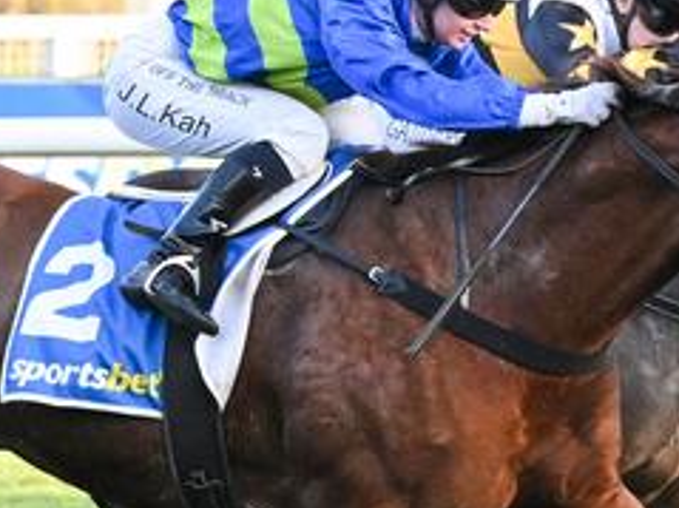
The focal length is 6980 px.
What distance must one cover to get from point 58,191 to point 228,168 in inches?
31.0

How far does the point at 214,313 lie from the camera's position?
11.5 metres

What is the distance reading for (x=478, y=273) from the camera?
11194mm

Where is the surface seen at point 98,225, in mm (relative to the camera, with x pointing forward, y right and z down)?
(12144, -420, -49)

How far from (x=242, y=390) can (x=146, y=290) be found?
259 mm

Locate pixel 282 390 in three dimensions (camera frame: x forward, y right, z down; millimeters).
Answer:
(11335, -92, 221)

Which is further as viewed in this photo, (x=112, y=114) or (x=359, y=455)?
(x=112, y=114)

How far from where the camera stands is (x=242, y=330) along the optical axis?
11.5 metres

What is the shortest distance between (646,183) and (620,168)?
0.07 metres

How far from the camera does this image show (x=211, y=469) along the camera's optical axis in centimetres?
1155

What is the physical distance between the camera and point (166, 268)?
1159 centimetres

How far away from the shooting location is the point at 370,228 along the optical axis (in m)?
11.5

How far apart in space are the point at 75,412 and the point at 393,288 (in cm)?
89

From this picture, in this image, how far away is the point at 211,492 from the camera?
11.6m

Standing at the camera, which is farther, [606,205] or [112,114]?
[112,114]

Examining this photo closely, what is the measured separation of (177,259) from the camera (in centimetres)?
1161

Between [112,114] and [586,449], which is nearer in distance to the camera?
[586,449]

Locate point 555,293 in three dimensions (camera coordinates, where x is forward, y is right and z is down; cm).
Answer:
(1112, 34, 6)

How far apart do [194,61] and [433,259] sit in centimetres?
146

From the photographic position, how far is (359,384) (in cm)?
1111

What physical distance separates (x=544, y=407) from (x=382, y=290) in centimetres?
36
